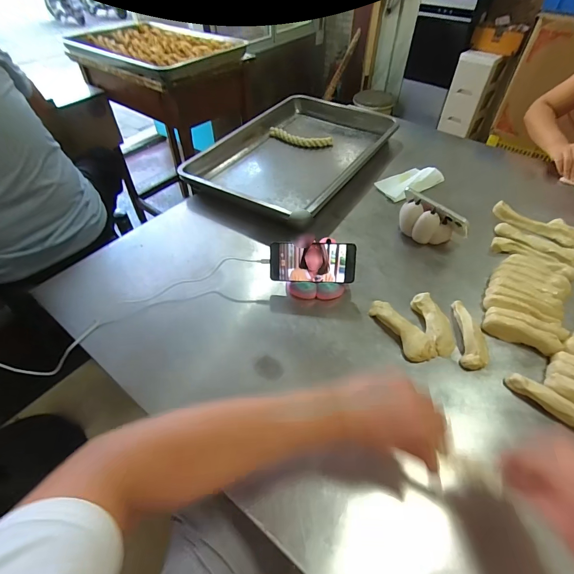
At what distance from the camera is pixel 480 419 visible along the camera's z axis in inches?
19.81

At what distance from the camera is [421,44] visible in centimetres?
198.4

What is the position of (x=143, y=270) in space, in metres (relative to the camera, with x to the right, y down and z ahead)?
(-0.309, -0.036, 0.727)

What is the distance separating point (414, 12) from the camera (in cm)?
193.0

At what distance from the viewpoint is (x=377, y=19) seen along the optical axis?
211.8cm

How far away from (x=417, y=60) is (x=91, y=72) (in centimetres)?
178.2

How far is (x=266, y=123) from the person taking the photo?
1158mm

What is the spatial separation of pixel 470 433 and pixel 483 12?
2355 millimetres

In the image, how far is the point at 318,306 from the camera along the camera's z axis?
2.152ft

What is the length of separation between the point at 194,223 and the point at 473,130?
5.870 feet

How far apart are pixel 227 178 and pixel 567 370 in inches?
33.98

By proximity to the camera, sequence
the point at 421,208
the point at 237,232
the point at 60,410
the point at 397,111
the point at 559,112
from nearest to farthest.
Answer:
the point at 421,208
the point at 237,232
the point at 559,112
the point at 60,410
the point at 397,111

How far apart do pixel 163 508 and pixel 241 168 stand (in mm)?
889

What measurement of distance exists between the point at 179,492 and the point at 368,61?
268.0 cm

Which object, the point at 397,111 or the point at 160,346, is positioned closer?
the point at 160,346

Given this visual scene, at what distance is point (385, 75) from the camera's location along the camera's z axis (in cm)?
220.4

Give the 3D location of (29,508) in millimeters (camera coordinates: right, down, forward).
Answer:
(-187, 161, 246)

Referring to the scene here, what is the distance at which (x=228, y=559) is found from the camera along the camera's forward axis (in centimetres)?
44.6

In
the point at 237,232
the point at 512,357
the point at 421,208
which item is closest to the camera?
the point at 512,357

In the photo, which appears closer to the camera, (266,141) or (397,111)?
(266,141)

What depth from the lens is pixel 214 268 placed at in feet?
2.303

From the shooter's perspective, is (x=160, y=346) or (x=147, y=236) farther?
(x=147, y=236)

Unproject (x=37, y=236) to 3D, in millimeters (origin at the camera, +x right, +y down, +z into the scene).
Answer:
(-622, -125, 842)
